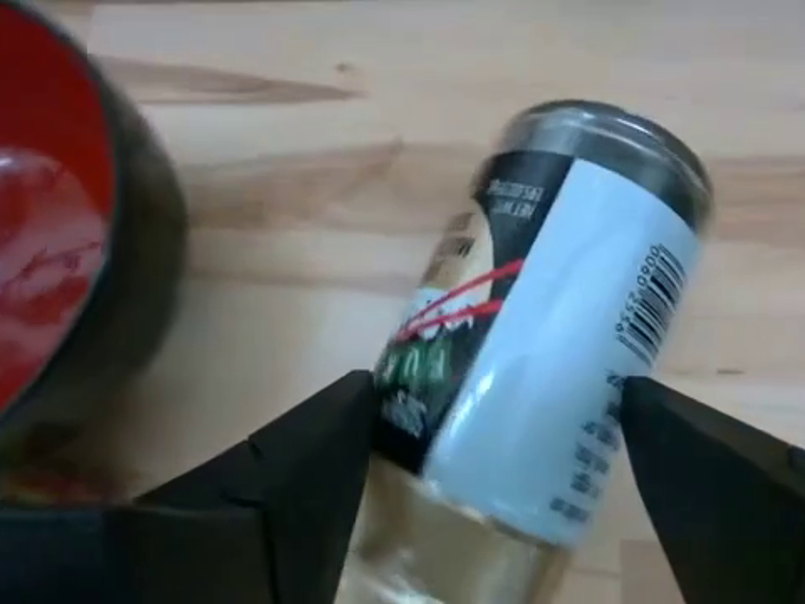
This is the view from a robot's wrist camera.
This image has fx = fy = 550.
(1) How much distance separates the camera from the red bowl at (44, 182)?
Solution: roughly 13.5 cm
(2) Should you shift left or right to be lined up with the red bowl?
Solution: left
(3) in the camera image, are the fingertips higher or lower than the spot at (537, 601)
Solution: higher
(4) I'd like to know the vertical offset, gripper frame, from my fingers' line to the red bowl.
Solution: up: 3.7 cm
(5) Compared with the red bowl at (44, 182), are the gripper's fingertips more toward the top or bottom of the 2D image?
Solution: bottom
